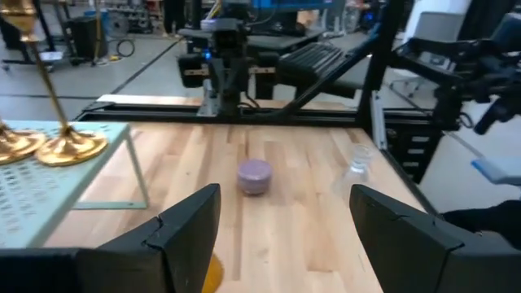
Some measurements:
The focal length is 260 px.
the shorter gold candlestick at column 22, row 142 offset from the gripper tips along pointing direction = 16.6 cm
